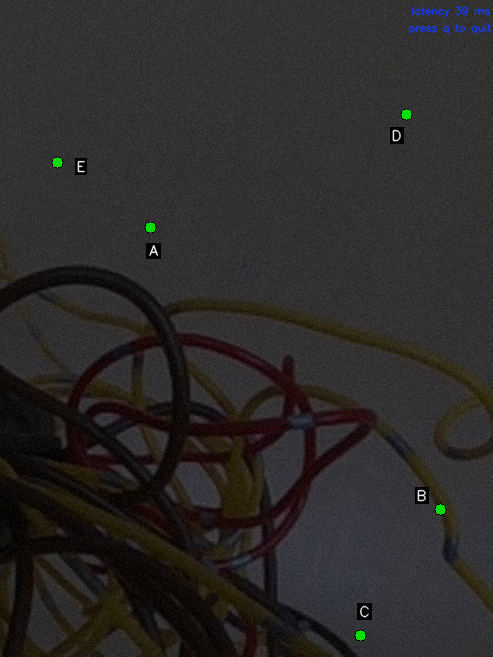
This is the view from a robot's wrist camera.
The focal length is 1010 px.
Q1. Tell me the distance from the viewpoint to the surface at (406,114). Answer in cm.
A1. 29.9 cm

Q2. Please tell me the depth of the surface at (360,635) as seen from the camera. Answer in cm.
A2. 26.3 cm

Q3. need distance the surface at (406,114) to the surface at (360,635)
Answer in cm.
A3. 14.4 cm

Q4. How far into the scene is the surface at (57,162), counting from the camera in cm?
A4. 26.7 cm

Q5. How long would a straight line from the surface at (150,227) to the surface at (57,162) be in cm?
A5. 2.9 cm

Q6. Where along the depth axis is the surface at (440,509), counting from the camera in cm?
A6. 27.0 cm

